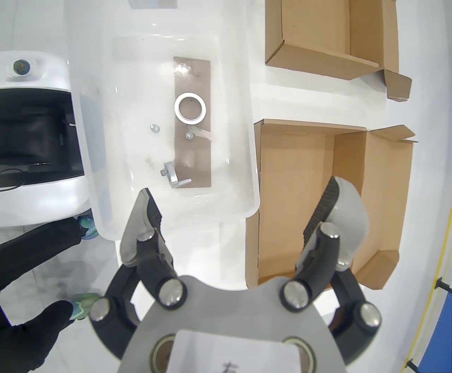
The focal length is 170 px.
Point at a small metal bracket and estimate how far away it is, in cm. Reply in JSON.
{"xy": [168, 171], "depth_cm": 27.9}
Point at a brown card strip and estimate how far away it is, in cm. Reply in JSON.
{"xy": [192, 74], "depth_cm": 27.5}
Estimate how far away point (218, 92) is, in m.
0.291
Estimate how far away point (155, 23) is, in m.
0.244
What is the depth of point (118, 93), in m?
0.248
